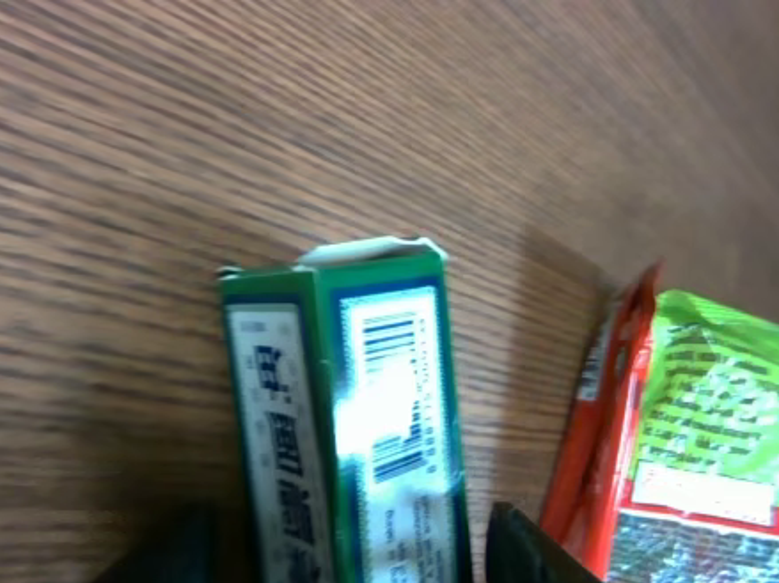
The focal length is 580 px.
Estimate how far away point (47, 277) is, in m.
0.084
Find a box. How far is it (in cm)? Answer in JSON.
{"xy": [338, 318], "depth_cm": 7.5}
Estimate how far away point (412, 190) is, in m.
0.130
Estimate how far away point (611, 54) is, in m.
0.186
